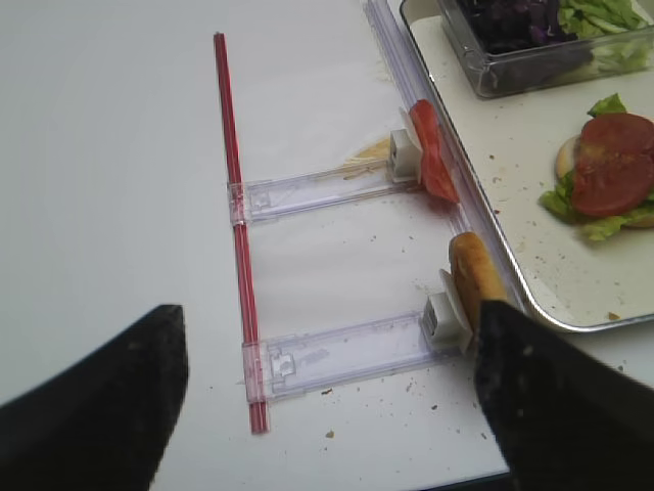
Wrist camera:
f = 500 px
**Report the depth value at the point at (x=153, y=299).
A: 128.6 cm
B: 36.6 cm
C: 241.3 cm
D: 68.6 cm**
B

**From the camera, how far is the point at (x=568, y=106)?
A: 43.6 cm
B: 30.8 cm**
A

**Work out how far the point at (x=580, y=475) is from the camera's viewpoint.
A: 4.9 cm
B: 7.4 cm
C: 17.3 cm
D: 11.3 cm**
B

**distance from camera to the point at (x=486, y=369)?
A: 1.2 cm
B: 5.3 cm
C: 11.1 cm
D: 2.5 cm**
C

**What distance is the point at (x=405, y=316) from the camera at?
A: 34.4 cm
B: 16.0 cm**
A

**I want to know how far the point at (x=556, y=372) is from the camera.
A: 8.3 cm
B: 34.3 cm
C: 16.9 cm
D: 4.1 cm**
A

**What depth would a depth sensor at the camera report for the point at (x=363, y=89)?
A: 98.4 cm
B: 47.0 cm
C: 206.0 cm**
B

